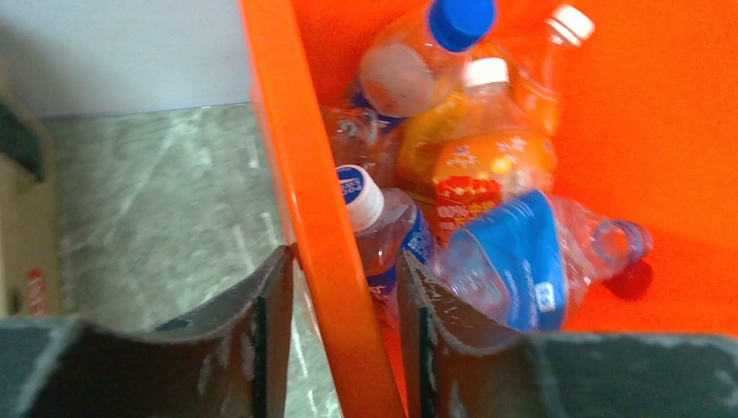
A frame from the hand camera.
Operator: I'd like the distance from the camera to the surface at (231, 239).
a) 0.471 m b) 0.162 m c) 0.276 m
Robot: a)
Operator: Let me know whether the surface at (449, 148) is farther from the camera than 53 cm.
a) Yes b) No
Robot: b)
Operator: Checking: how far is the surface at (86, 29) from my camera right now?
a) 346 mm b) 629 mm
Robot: a)
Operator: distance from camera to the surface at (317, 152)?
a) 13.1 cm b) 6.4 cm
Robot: a)
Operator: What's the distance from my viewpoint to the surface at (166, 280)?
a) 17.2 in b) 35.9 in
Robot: a)
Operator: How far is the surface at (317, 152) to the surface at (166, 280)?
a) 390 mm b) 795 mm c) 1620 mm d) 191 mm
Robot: a)
